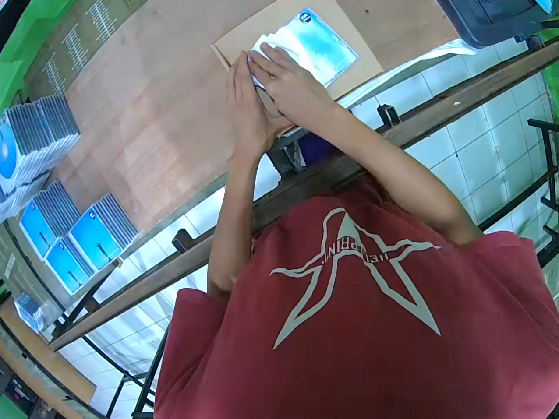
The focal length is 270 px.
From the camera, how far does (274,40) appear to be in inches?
14.36

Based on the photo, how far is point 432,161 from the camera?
134.8 centimetres

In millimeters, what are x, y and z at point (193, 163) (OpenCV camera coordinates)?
(-172, -90, 511)

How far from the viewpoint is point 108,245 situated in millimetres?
512

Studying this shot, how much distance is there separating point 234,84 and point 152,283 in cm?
51.7

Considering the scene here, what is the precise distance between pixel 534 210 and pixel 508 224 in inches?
15.51

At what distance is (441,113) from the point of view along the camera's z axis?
0.440 meters

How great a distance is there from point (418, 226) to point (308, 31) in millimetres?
337

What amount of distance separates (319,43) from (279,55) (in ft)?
0.236

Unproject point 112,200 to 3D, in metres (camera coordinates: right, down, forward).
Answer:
(-0.389, -0.017, 0.537)

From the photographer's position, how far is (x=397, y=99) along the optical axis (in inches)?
44.75

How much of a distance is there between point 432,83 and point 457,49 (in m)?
0.855

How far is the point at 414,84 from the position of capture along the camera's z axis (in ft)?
3.592

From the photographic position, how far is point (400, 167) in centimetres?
33.9

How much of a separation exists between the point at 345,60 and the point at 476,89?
0.309m

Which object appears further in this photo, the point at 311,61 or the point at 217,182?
the point at 217,182

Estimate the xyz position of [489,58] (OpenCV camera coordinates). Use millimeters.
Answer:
(1173, -872, 1004)

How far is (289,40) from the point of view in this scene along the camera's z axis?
363 millimetres

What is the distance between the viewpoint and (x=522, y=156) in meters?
1.210
